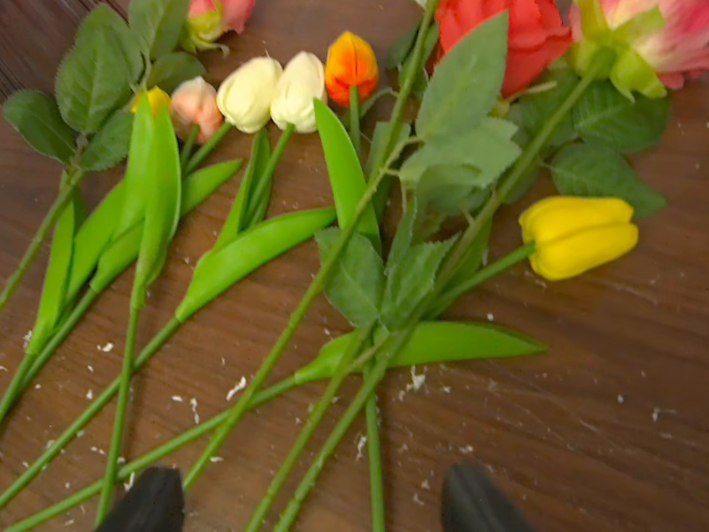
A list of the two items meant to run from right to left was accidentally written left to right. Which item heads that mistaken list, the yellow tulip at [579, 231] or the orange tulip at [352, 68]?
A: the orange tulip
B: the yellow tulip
A
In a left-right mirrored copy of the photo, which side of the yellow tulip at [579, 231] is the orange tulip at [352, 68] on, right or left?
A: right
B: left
A
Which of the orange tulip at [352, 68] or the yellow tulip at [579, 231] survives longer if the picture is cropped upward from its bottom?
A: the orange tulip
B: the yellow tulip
A
